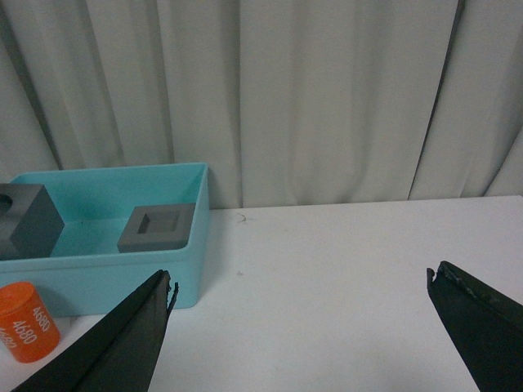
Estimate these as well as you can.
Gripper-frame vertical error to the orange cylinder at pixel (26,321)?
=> 20.5 centimeters down
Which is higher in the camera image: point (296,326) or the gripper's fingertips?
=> the gripper's fingertips
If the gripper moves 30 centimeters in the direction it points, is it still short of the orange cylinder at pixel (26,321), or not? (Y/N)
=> N
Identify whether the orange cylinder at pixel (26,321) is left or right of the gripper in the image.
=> left
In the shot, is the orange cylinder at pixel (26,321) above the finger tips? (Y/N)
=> N
